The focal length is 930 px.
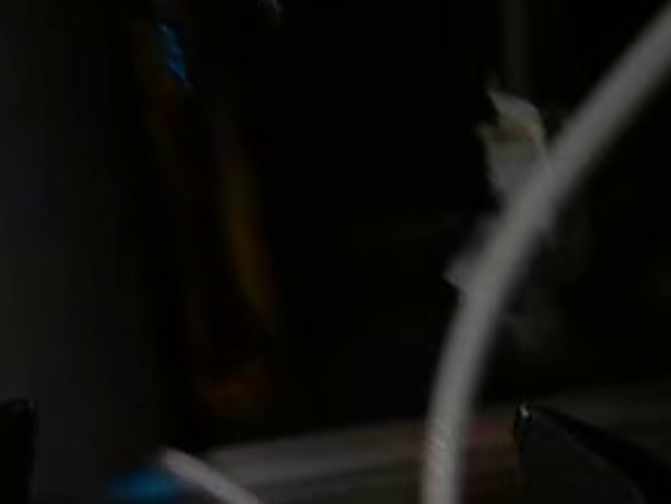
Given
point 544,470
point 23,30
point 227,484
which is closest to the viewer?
point 544,470

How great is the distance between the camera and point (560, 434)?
10.2 centimetres

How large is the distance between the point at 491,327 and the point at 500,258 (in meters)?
0.02

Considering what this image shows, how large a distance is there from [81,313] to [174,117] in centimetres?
9.5

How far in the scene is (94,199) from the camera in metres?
0.36

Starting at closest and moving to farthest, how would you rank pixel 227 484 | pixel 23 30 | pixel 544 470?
pixel 544 470
pixel 23 30
pixel 227 484

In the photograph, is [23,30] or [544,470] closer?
[544,470]

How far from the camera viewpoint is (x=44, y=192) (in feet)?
1.12

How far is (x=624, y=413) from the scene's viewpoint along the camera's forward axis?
43.1 cm

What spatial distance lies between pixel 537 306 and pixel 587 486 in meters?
0.37

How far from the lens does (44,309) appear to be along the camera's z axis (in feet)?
1.16

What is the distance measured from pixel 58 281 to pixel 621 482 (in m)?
0.30

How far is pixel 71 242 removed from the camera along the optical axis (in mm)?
353

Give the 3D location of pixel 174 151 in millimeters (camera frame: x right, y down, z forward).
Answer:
(-71, -45, 396)

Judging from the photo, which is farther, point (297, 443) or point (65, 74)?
point (297, 443)

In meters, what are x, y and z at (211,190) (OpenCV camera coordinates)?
(-0.056, -0.028, 0.409)

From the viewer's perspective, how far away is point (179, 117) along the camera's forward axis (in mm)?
394

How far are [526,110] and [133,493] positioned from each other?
244 mm

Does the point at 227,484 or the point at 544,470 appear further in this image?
the point at 227,484

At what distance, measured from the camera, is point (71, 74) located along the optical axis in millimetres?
341

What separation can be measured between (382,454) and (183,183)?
154 millimetres

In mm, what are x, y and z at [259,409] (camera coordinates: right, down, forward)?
(-38, 76, 442)

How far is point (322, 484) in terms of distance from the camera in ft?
1.37
